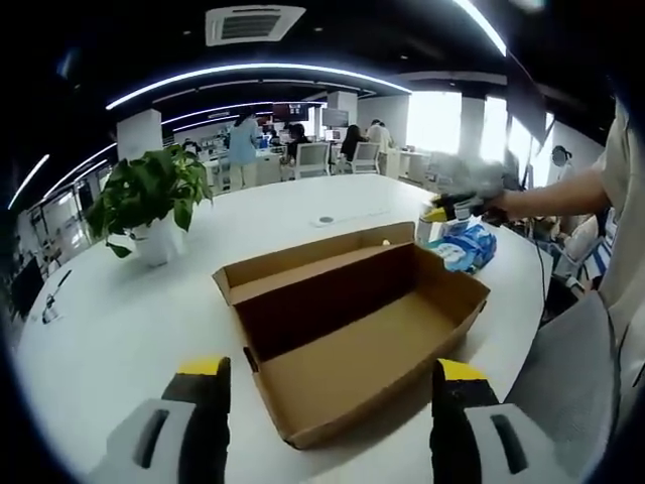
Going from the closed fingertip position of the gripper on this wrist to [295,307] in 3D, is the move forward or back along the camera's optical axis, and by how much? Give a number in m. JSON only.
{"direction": "forward", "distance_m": 0.135}

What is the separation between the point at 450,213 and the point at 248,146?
2.53 m

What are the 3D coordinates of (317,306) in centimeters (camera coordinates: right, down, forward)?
(-1.9, 5.7, 27.8)

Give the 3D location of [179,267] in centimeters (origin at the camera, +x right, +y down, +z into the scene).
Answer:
(-36.8, 1.1, 41.7)

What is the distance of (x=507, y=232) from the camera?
64.1cm

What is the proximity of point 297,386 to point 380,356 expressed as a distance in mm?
113

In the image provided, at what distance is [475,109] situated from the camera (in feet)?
9.14

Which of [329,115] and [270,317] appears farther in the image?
[329,115]

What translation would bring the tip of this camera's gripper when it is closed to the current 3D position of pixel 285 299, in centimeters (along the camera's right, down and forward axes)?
(-5.3, -0.7, 12.2)

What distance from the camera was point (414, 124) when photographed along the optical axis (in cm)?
404.4

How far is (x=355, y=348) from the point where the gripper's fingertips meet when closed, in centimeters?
16.1

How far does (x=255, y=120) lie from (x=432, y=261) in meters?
2.67

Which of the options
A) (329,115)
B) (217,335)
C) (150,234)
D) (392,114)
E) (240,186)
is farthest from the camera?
(392,114)

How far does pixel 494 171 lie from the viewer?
0.894 ft

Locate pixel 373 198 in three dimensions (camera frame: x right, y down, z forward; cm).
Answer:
(16.6, -26.4, 82.5)

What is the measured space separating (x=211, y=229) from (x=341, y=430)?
24.84 inches

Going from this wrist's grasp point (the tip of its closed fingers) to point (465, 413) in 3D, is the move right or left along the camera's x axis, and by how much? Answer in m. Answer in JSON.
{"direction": "right", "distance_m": 0.053}

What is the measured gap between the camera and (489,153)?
9.722 ft

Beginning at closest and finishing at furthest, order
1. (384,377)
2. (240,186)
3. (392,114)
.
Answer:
1. (384,377)
2. (240,186)
3. (392,114)

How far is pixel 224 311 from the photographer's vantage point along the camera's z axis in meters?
0.32

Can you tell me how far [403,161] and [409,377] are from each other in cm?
486.4

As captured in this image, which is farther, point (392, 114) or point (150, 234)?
point (392, 114)

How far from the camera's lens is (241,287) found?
308 millimetres

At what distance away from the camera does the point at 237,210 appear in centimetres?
71.3

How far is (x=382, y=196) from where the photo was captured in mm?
857

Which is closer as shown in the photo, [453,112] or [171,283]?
[171,283]

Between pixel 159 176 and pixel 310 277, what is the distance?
392 mm
